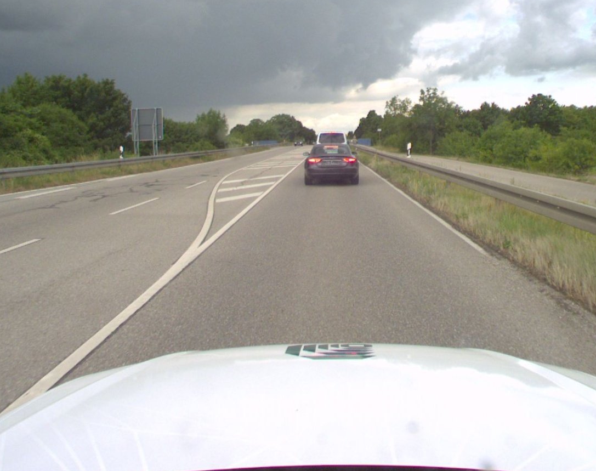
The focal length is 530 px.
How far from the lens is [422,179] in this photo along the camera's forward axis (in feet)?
50.8

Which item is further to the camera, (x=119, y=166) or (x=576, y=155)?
(x=119, y=166)

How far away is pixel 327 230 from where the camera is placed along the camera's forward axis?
8.93 m

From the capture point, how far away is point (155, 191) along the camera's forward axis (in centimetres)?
1651

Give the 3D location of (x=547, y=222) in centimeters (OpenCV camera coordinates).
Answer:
(356, -19, 749)

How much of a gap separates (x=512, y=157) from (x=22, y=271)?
1019 inches

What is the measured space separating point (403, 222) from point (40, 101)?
142 ft

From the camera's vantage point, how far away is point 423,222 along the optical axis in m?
9.45

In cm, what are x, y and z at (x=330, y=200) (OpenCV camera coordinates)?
(83, -89, 1318)

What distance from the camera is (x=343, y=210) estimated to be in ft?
37.3

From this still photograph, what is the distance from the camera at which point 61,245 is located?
8206mm

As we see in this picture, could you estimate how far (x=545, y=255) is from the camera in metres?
6.10

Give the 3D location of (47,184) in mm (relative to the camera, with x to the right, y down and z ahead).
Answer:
(-8586, -1813, 18699)

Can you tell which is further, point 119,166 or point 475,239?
point 119,166

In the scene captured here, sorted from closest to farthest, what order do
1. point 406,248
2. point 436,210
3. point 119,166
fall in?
point 406,248 → point 436,210 → point 119,166

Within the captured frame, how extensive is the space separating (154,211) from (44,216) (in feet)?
7.22

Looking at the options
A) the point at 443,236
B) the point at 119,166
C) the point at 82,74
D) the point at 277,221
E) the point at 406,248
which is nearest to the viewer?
the point at 406,248

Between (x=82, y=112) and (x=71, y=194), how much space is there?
36119 mm

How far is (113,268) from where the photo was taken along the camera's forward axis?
6.68 metres

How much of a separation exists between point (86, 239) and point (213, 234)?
196cm

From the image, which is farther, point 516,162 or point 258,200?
point 516,162

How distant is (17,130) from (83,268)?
3028 centimetres

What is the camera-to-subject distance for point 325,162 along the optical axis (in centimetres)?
1696
